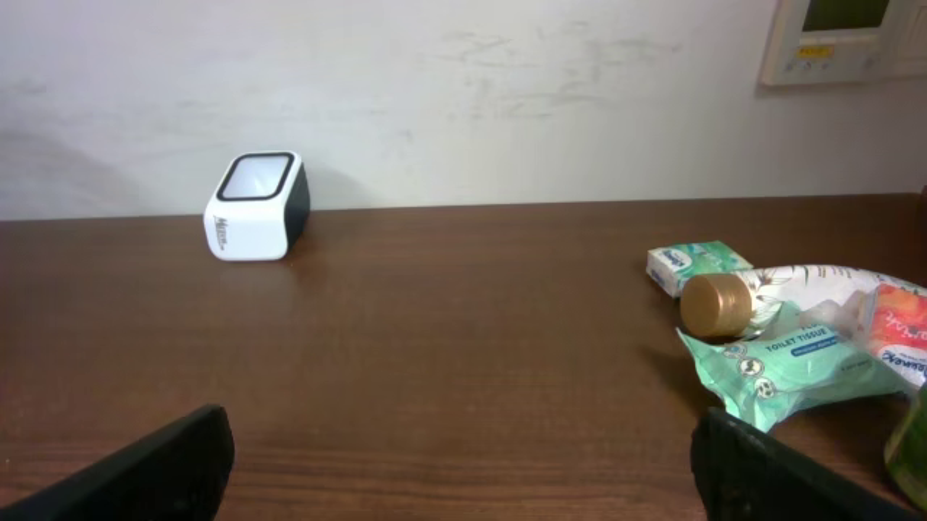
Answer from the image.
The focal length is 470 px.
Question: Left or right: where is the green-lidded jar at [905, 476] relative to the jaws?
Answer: right

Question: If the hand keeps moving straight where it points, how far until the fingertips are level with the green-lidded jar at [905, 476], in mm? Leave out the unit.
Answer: 109

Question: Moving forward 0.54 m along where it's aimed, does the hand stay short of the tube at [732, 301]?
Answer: No

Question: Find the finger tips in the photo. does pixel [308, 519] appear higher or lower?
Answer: Lower

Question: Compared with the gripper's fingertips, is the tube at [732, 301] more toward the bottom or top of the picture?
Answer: Top

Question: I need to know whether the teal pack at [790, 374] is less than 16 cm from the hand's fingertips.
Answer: No

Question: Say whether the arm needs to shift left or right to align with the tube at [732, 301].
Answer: right

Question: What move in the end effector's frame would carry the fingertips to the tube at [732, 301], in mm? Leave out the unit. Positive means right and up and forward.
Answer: (195, -97, 223)

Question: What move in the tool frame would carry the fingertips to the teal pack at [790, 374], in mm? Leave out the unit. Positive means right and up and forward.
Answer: (196, -107, 154)

